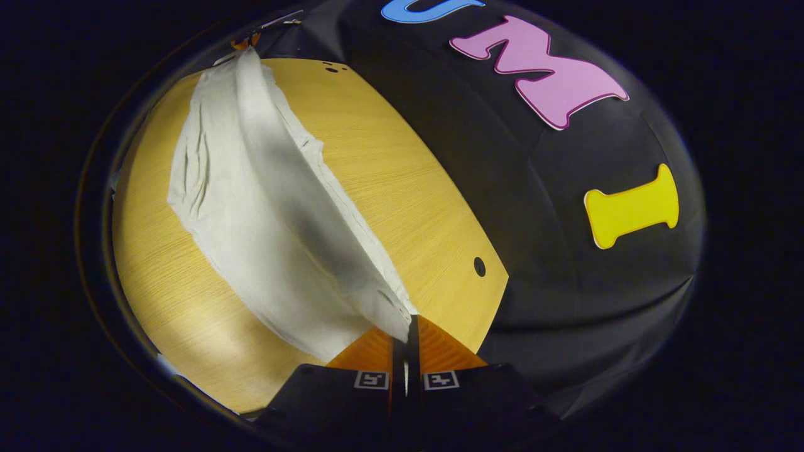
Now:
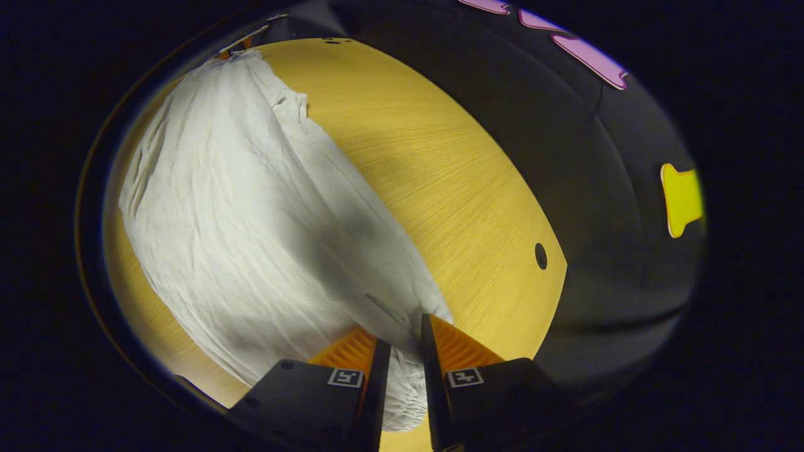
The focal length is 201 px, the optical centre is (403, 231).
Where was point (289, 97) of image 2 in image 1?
[312, 142]
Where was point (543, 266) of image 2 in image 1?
[481, 274]
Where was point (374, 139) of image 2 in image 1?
[362, 180]
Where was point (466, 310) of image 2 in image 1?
[416, 292]
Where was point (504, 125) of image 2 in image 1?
[458, 166]
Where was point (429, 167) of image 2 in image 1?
[396, 201]
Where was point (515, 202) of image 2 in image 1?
[459, 226]
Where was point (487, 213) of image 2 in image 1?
[433, 233]
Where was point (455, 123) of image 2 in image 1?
[420, 164]
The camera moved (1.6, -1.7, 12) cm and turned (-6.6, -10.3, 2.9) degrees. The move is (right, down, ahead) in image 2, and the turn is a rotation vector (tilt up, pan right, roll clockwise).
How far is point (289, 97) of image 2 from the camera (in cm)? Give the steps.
Same point in image 1: (312, 142)
Lens distortion: too large to triangulate
Estimated depth: about 14.7 cm
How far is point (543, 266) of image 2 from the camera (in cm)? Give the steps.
Same point in image 1: (481, 274)
Lens distortion: too large to triangulate
Estimated depth: about 29.6 cm
